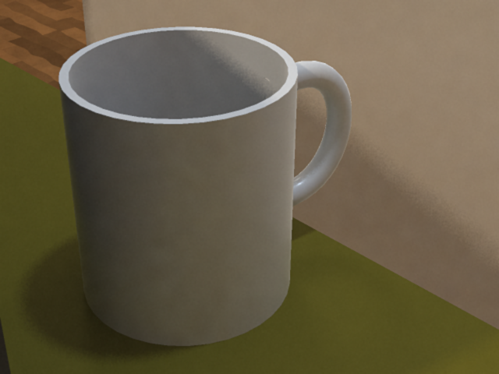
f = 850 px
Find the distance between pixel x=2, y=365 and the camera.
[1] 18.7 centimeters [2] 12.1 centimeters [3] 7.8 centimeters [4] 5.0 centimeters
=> 1
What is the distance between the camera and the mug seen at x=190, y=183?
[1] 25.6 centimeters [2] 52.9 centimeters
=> 1
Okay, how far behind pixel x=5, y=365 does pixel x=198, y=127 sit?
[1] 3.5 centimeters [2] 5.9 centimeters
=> 2
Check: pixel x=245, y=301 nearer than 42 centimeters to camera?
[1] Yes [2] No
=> 1
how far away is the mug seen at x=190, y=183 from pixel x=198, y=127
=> 1.9 centimeters
